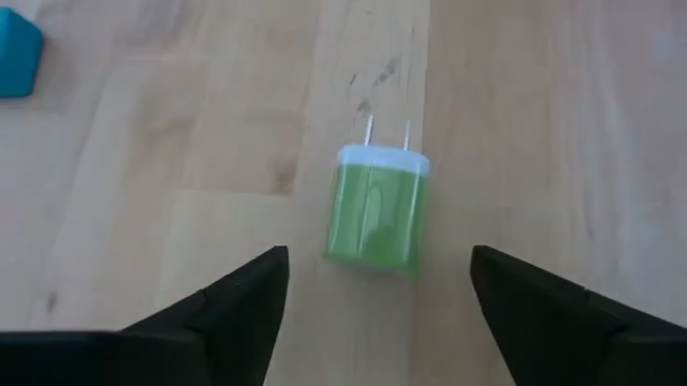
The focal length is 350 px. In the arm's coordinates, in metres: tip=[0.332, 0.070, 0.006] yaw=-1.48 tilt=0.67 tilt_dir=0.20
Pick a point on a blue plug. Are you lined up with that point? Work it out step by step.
Blue plug: pixel (19, 33)
Spot straight below the gripper: (378, 257)
Gap right in the picture ≈ -0.154 m
Gap up in the picture ≈ 0.099 m
Picture right, in the arm's axes = (cos(yaw), sin(yaw)) = (cos(-1.48), sin(-1.48)) = (0.091, -0.996)
Picture up, in the arm's axes = (-sin(yaw), cos(yaw)) = (0.996, 0.091)
Move = gap right × picture right + gap up × picture up = -0.154 × (0.091, -0.996) + 0.099 × (0.996, 0.091) = (0.085, 0.162) m
New position = tip + move = (0.332, 0.070) + (0.085, 0.162) = (0.417, 0.232) m
Length of the move = √(0.085² + 0.162²) = 0.183 m
Lined up (within 0.02 m)? 0.183 ≥ 0.02, so no
